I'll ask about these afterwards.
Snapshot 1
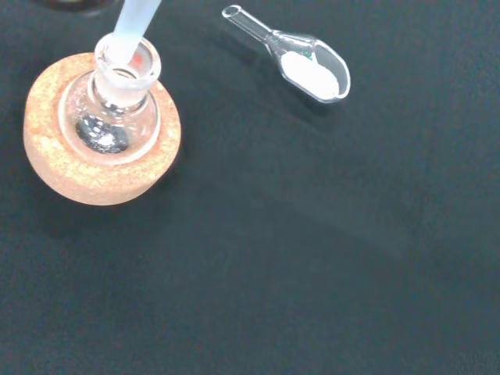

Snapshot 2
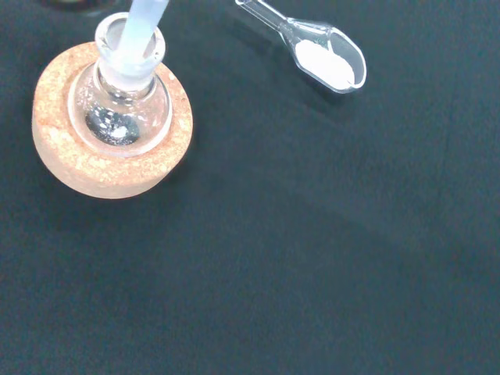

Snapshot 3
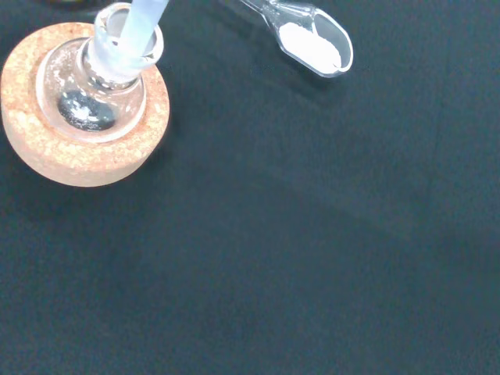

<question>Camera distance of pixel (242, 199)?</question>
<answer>29cm</answer>
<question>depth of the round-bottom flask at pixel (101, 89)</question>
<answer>22cm</answer>
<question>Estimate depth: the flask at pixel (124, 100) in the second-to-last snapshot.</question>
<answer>23cm</answer>
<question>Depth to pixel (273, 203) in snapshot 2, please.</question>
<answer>30cm</answer>
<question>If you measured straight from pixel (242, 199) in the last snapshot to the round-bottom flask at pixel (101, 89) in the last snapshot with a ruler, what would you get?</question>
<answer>11cm</answer>
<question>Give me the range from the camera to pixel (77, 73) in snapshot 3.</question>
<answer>22cm</answer>
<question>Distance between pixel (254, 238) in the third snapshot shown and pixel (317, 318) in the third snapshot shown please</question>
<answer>6cm</answer>
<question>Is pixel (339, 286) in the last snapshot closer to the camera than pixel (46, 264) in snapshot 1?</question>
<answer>No</answer>
